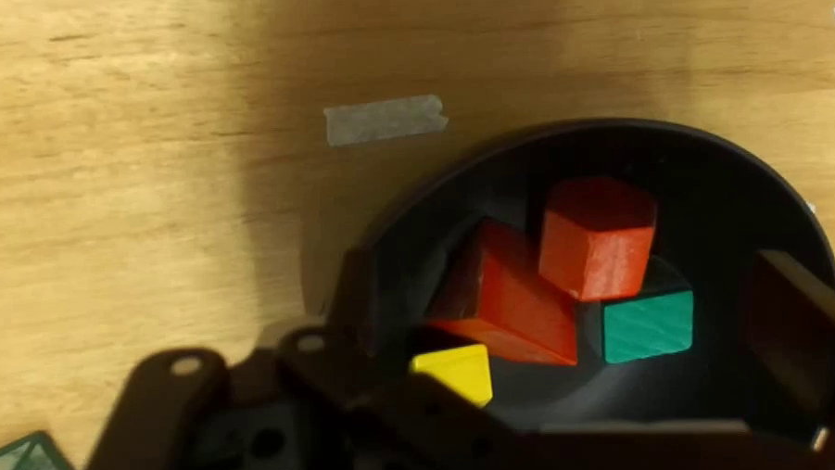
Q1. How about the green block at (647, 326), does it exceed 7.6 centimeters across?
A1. nope

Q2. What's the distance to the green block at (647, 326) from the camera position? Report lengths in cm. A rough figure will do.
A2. approximately 23 centimeters

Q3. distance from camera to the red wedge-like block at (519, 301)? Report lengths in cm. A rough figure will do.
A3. approximately 22 centimeters

